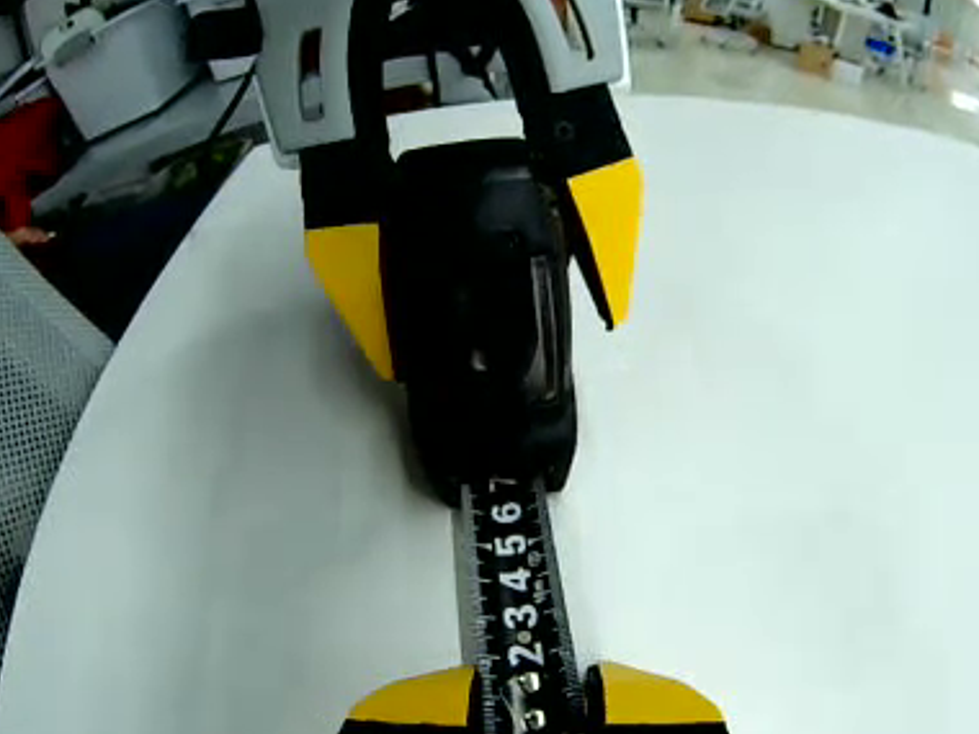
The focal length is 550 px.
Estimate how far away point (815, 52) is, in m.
2.947
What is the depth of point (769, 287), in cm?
23.1
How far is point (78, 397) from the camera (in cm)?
21.2
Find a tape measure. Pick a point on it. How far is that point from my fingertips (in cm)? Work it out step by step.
Where the fingertips would meet: pixel (555, 650), depth ≈ 12.5 cm
Tape measure: pixel (521, 650), depth ≈ 11.9 cm
Forward = object depth - fingertip depth = 11.9 - 12.5 = -0.6 cm
Right of the fingertips ≈ -0.8 cm
Down from the fingertips ≈ -0.3 cm
Straight-line distance = sqrt(forward^2 + right^2 + down^2) = sqrt((-0.6)^2 + (-0.8)^2 + (-0.3)^2) = 1.0 cm
